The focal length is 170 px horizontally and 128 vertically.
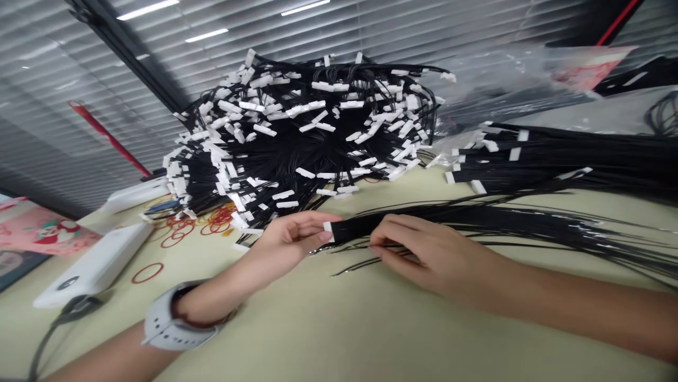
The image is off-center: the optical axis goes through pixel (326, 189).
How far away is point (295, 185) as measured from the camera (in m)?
0.27

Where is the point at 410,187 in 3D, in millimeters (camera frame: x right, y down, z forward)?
(141, -4, 279)

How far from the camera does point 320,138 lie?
29.3 cm

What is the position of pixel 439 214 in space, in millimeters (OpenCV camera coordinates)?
(143, 42, 210)

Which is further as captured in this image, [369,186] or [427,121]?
[427,121]

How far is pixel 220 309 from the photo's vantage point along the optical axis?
0.15 m

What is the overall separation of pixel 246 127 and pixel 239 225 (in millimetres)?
203

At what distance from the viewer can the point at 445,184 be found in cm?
26.7

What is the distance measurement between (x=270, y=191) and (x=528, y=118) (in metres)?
0.48

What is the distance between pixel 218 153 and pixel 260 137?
0.07m

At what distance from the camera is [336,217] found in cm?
19.0

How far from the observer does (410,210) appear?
225 mm

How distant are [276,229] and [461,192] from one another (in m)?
0.27

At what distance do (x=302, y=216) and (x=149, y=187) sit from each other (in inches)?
20.78

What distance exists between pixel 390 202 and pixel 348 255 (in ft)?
0.40

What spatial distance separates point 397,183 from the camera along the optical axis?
298mm

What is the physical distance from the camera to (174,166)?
329mm

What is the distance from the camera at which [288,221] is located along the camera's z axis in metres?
0.18

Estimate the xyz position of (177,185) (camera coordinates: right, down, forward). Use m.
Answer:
(-0.300, -0.011, 0.338)
